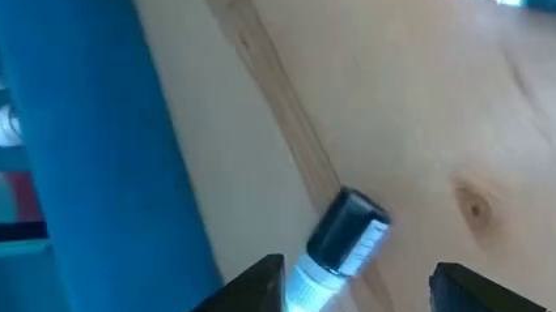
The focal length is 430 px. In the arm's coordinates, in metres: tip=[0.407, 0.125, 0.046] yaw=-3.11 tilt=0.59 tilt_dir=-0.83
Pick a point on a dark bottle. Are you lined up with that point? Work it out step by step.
Dark bottle: at (339, 240)
Where the gripper would land: (392, 267)
Error right in the image ≈ -0.012 m
Error up in the image ≈ 0.009 m
Image right, in the arm's axes = (cos(yaw), sin(yaw)) = (cos(-3.11), sin(-3.11)) = (-1.000, -0.032)
Image up, in the arm's axes = (-sin(yaw), cos(yaw)) = (0.032, -1.000)
Move = error right * image right + error up * image up = -0.012 * (-1.000, -0.032) + 0.009 * (0.032, -1.000) = (0.012, -0.009) m
Target = tip + move = (0.407, 0.125) + (0.012, -0.009) = (0.419, 0.116) m
Distance to move = sqrt(0.012^2 + (-0.009)^2) = 0.015 m
Lined up (within 0.02 m)? 0.015 < 0.02, so yes
